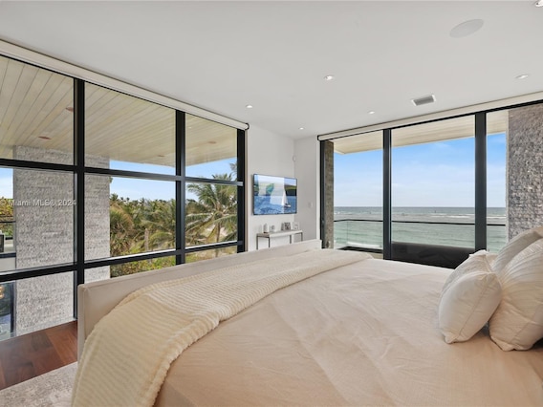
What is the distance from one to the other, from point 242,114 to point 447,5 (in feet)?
8.98

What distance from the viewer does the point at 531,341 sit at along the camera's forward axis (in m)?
1.05

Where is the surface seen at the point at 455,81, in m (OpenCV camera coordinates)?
(1.99, -1.32, 3.06)

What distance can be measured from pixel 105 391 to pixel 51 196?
2266 mm

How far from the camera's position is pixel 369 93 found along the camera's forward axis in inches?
132

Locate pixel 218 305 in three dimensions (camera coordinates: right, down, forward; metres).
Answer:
(-0.27, 0.50, 1.35)

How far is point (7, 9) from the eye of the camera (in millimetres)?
1816

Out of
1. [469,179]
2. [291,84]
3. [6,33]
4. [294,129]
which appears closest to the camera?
[6,33]

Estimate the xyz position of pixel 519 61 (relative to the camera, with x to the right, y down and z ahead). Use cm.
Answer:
(230, -132, 266)

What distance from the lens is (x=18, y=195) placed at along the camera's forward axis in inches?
94.8

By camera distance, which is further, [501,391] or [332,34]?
[332,34]

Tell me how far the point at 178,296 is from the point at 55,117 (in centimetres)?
247

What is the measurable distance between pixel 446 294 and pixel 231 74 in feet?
8.60

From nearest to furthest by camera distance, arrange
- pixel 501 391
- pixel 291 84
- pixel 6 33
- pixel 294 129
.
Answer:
1. pixel 501 391
2. pixel 6 33
3. pixel 291 84
4. pixel 294 129

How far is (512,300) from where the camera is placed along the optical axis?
111cm

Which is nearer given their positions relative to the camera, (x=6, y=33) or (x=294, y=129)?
(x=6, y=33)

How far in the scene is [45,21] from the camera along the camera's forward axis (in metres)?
1.94

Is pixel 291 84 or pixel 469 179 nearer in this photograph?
pixel 291 84

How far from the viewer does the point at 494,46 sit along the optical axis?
7.80 ft

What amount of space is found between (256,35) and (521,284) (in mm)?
2248

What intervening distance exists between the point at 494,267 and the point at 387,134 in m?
3.48

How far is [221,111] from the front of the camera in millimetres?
3952

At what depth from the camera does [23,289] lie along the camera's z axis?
2.48 meters
